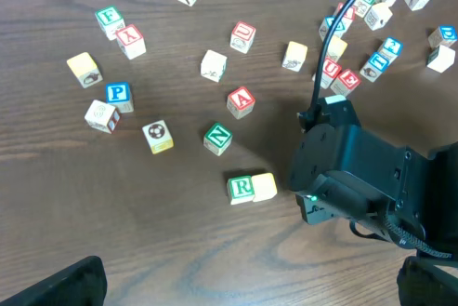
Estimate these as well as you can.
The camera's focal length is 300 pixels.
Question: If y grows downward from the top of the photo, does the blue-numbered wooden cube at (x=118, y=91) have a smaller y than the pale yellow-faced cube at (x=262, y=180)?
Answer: yes

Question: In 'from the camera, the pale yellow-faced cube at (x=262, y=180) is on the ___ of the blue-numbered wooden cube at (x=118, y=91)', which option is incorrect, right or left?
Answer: left

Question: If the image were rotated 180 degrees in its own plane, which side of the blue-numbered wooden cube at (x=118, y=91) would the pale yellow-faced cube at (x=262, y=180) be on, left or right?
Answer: left

